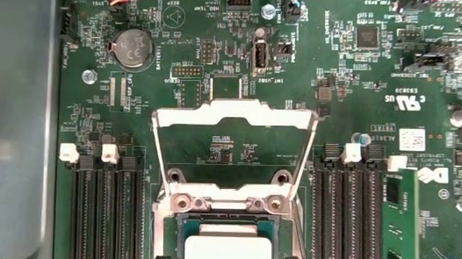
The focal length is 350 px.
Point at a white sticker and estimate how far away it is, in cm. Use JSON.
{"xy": [410, 139], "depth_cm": 17.8}
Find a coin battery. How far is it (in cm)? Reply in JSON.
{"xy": [133, 48], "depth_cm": 17.8}
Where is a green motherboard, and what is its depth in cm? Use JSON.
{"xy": [214, 29], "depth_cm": 18.5}
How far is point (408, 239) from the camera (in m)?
0.15
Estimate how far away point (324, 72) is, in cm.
18.2
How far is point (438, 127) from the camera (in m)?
0.18
